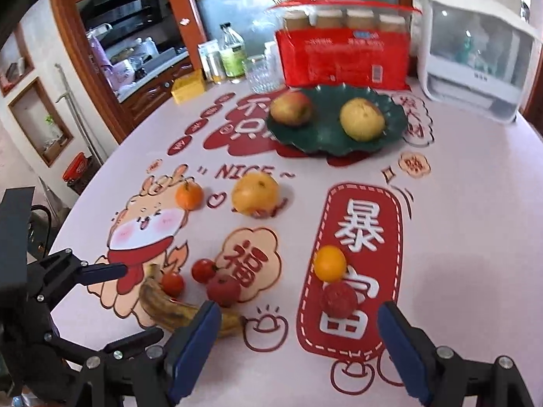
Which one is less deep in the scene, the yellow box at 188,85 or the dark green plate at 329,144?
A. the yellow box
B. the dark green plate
B
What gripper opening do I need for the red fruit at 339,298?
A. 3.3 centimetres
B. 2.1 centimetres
A
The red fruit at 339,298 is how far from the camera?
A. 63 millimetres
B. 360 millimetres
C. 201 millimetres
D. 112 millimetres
C
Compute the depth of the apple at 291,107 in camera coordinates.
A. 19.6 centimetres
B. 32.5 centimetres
B
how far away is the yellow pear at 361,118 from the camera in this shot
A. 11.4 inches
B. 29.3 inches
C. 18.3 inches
A
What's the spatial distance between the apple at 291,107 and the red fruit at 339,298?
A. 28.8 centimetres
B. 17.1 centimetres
A
